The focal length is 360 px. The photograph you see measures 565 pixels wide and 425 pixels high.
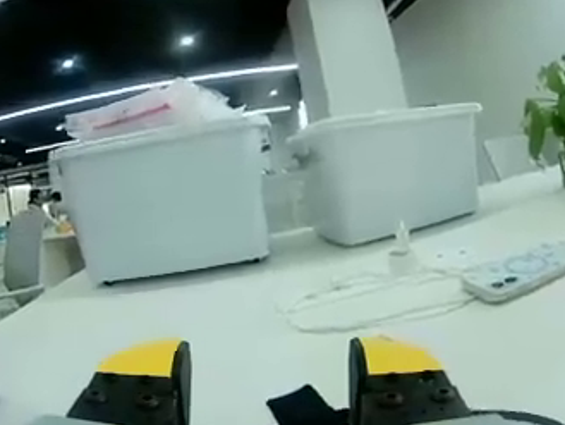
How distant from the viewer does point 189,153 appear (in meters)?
0.633

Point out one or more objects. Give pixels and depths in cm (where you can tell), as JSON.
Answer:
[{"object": "black Velcro strap", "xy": [301, 412]}, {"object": "phone", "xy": [533, 271], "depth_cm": 31.4}, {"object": "white cable", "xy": [363, 327]}]

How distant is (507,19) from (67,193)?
3.259m

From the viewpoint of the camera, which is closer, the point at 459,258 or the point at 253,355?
the point at 253,355

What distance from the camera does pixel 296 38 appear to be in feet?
10.876

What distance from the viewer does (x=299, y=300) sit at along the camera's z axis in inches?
17.74

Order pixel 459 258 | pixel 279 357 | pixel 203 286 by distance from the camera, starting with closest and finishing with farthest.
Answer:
pixel 279 357 < pixel 459 258 < pixel 203 286

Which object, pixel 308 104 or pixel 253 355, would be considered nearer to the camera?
pixel 253 355

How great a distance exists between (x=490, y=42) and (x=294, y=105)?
3337mm

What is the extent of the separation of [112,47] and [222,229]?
4.154m

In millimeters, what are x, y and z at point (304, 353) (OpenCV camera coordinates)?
(20, 127, 309)

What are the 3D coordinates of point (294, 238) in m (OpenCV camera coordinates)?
(0.030, 0.064, 0.899)

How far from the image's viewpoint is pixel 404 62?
13.498 feet

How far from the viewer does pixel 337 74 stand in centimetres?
283.7

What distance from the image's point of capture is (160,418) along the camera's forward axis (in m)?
0.070

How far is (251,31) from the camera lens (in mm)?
4164

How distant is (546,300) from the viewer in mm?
271

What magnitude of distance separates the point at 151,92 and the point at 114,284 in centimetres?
38.5
